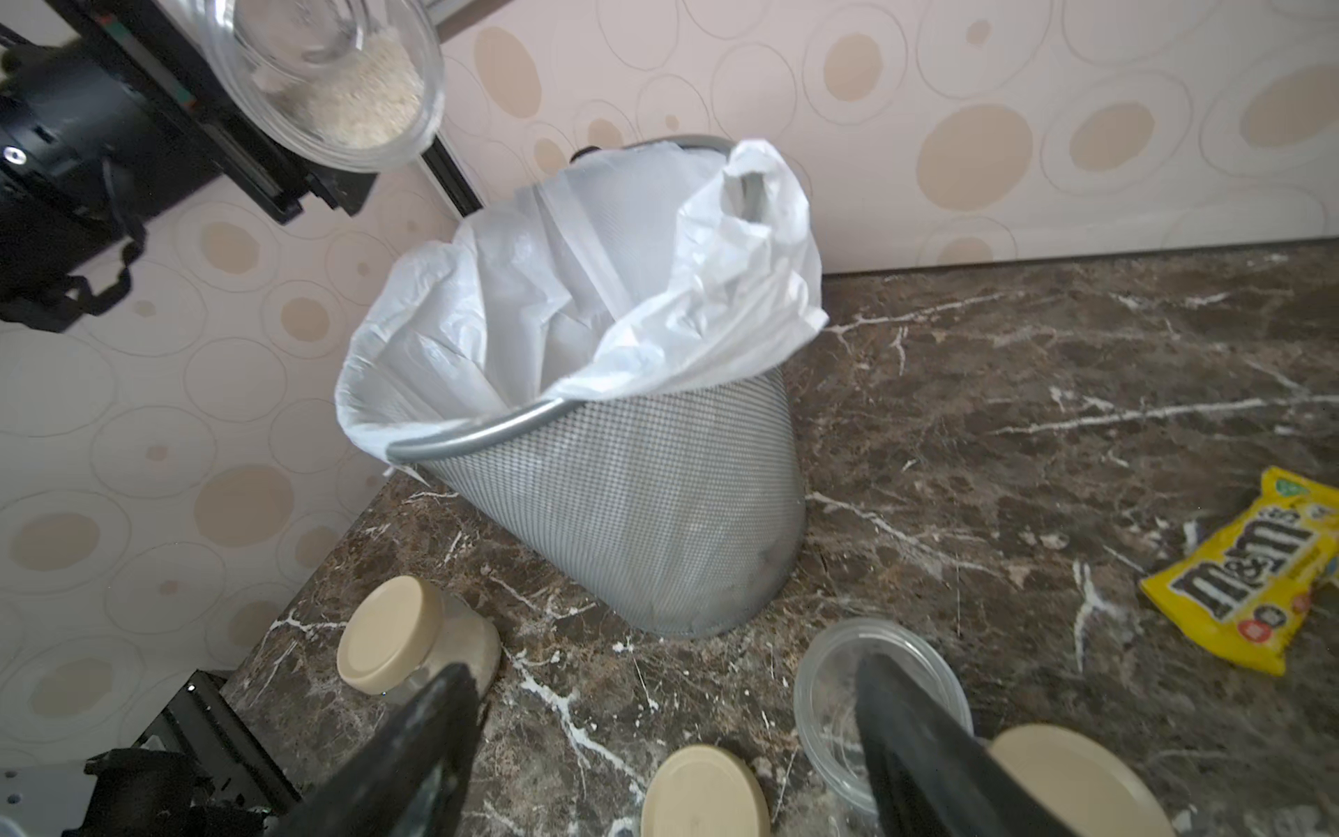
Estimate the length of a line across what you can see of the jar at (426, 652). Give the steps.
Real size ≈ 12.8 cm
Edge pixels: (352, 615), (489, 684)
Size in pixels = sqrt((489 - 352)^2 + (684 - 615)^2) = 153 px
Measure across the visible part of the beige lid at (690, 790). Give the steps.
Real size ≈ 7.6 cm
Edge pixels: (647, 790), (760, 790)
Size in pixels = 760 - 647 = 113 px
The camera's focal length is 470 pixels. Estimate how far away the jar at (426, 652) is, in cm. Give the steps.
Depth = focal length * real size / size in pixels = 470 * 12.8 / 153 = 39.3 cm
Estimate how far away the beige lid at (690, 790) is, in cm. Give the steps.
Depth = focal length * real size / size in pixels = 470 * 7.6 / 113 = 31.6 cm
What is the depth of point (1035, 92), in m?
0.442
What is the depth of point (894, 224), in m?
0.584
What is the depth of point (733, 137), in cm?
59.4
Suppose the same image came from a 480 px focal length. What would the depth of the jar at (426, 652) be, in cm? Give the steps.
Depth = focal length * real size / size in pixels = 480 * 12.8 / 153 = 40.2 cm
